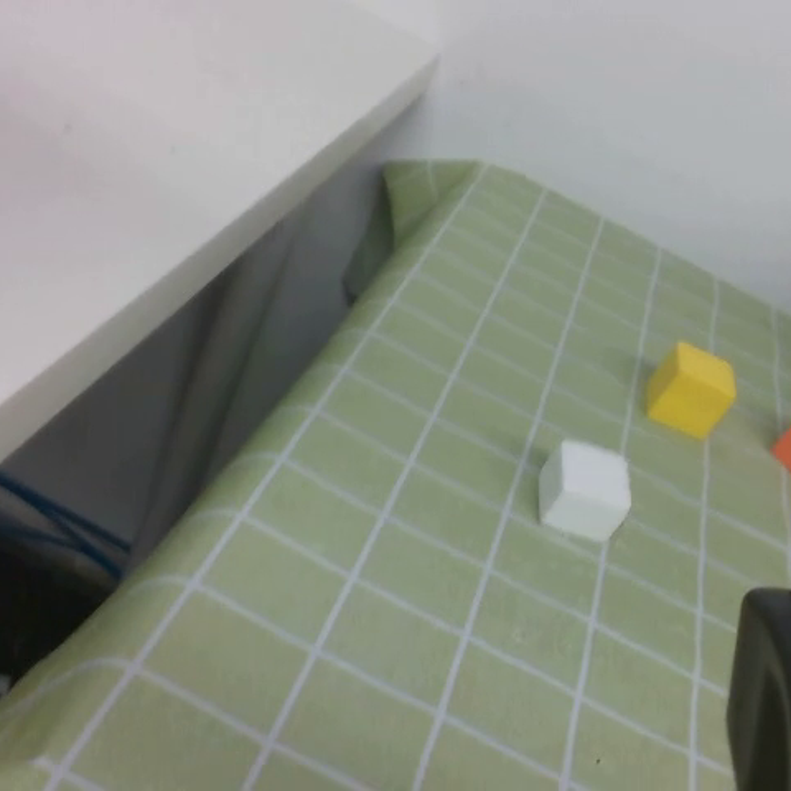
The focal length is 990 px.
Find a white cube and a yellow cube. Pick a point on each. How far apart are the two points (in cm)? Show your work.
White cube: at (584, 486), depth ≈ 45.5 cm
Yellow cube: at (689, 388), depth ≈ 57.1 cm
Difference in the image plane ≈ 9.2 cm
Depth difference = 57.1 - 45.5 = 11.6 cm
Distance = sqrt(difference in the image plane^2 + depth difference^2) = sqrt(9.2^2 + 11.6^2) = 14.8 cm
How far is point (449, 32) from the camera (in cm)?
80.8
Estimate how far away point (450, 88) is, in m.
0.83
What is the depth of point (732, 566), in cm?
50.1
